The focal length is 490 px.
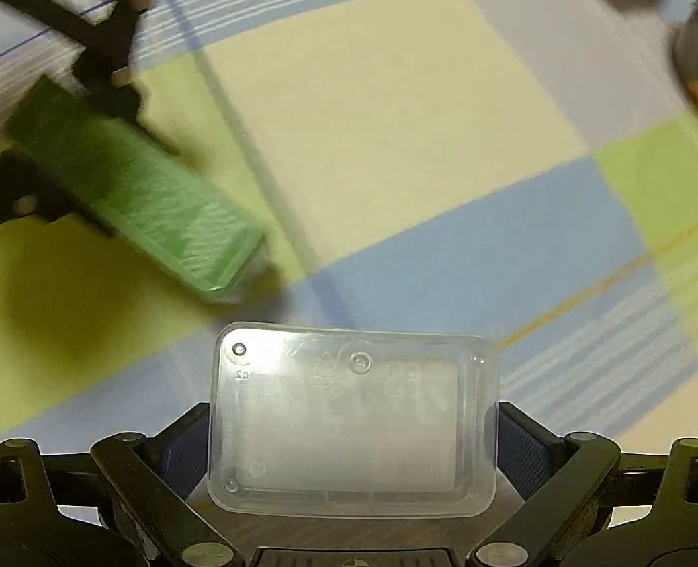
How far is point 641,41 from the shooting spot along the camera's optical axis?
29.1 cm

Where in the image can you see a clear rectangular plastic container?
(353, 420)

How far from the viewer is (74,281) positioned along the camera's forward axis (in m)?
0.204

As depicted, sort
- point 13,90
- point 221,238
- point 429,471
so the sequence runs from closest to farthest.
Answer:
point 429,471 → point 221,238 → point 13,90

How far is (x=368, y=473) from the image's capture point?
5.08 inches

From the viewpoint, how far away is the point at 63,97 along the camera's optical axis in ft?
0.525

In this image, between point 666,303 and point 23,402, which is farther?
point 666,303

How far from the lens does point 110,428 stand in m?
0.191

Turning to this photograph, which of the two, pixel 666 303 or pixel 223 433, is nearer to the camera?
pixel 223 433

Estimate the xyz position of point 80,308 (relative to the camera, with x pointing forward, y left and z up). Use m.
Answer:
(0.202, 0.120, -0.011)

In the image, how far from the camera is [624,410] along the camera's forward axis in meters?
0.222

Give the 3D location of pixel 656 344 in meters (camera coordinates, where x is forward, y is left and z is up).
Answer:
(0.233, -0.165, -0.033)

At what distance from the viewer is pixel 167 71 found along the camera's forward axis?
9.32 inches

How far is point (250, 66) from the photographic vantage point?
243 mm

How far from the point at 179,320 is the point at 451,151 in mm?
153

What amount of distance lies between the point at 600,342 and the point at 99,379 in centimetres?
23.6

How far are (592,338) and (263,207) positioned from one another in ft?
0.562

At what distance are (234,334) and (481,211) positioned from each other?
145 millimetres
